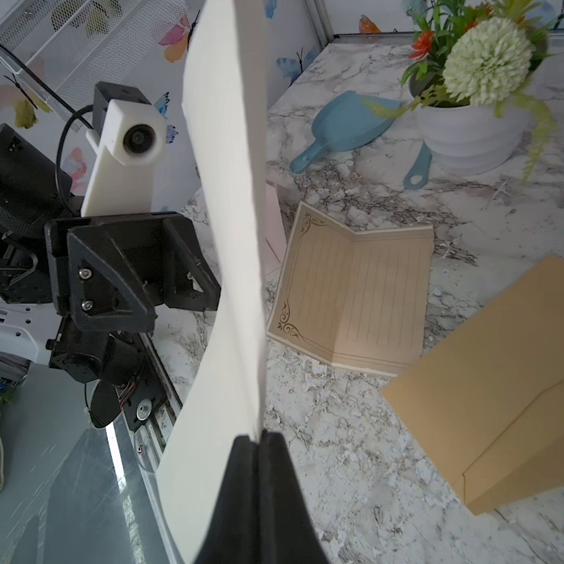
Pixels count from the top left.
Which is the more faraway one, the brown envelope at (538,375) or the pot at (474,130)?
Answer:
the pot
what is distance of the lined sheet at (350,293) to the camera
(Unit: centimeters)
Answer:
~42.8 centimeters
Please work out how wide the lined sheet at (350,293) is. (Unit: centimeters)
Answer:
~17.1 centimeters
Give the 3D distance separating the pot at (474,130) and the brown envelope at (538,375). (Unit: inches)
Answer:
~9.3 inches
